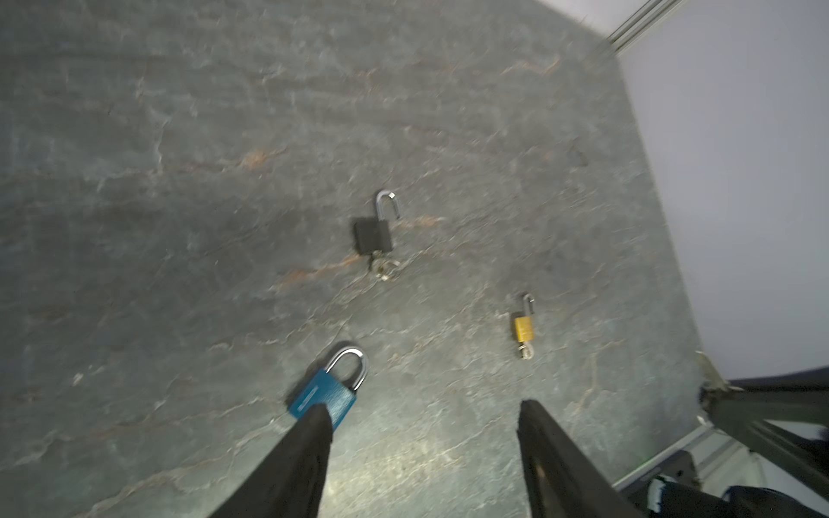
1. To close the gap between the blue padlock located at (324,389) and the small brass padlock located at (522,322) by moving only the blue padlock located at (324,389), which way should the arm slide it in the image, left or right?
Right
2. Would the lens need a longer focus distance for the small brass padlock located at (522,322) than for the blue padlock located at (324,389)?
Yes
3. If I drag the blue padlock located at (324,389) straight away from the small brass padlock located at (522,322), which way does it move in the image, right or left?
Left
